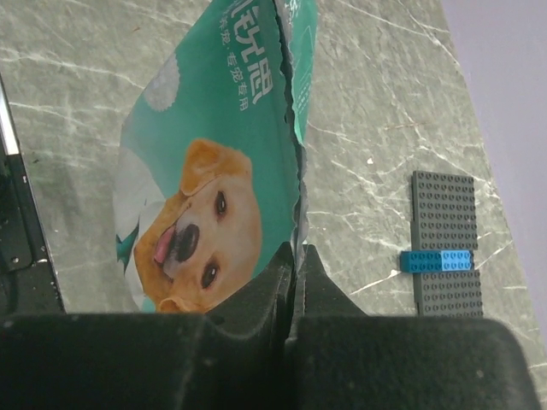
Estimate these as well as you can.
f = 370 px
I'm trying to figure out how much farther back the spot at [467, 248] is than the spot at [19, 238]. Any idea (cm)? Approx. 18.7 cm.
how far away is the spot at [368, 200] from the camera in this shot
Use cm. Approx. 55.8 cm.
how far apart the spot at [20, 138] and the spot at [17, 210]
Use cm. Approx. 7.8 cm.
Find the depth of the spot at [292, 190]. Use cm. Approx. 16.2 cm.
What's the straight distance from the spot at [467, 248] over to the spot at [2, 223] (cm)? Approx. 62.4 cm.
